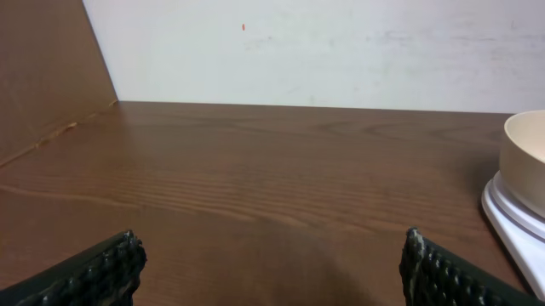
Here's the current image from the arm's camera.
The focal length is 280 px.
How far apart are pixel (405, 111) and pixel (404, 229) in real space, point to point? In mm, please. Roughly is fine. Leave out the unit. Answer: 335
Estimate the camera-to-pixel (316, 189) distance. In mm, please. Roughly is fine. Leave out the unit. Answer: 372
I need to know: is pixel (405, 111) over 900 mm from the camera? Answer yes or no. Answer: no
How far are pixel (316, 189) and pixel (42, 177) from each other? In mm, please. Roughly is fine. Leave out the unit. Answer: 419
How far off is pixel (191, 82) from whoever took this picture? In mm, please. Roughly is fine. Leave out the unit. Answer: 637
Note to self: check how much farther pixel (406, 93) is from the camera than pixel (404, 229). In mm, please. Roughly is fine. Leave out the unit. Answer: 256
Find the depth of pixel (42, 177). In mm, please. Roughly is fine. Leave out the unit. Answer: 424
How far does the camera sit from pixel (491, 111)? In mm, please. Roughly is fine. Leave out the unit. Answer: 551
